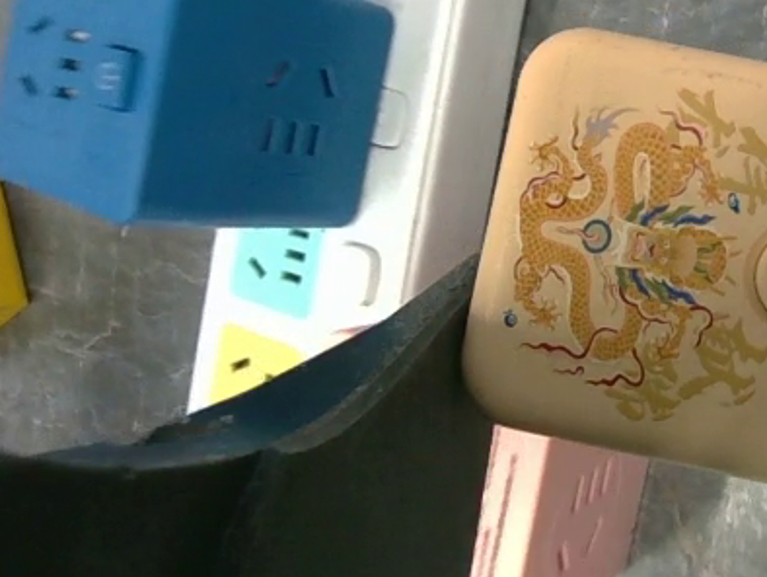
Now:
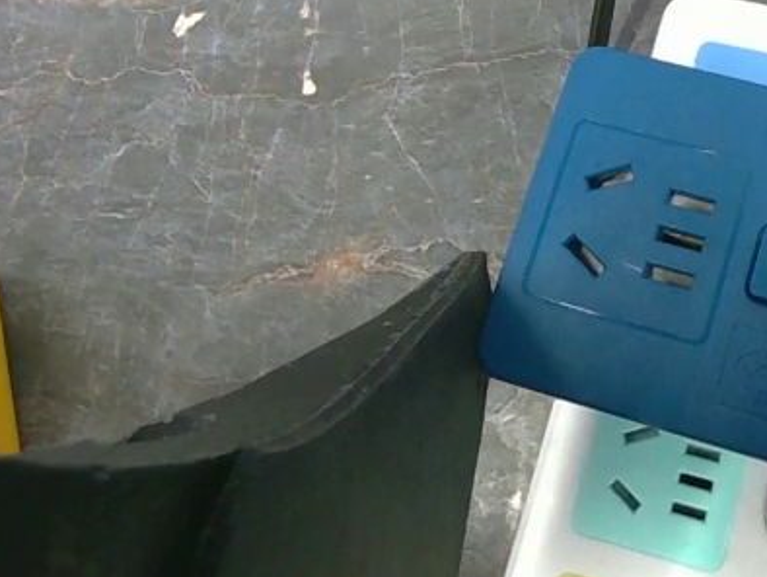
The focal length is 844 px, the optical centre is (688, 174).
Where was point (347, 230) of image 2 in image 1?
hidden
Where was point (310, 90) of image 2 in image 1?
hidden
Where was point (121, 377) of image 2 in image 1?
[63, 234]
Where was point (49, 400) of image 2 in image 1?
[36, 253]
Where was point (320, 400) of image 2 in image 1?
on the gripper
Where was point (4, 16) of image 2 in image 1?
out of view
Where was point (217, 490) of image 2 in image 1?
on the gripper
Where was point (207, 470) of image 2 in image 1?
on the gripper
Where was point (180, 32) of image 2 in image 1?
out of view
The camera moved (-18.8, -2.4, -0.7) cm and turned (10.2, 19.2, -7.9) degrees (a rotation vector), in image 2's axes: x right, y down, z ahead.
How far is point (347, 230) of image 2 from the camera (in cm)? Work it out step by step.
Same point in image 1: hidden, so can't triangulate
Depth by eye ≈ 23.6 cm
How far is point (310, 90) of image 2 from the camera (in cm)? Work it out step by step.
Same point in image 1: hidden, so can't triangulate
Depth by eye ≈ 24.8 cm
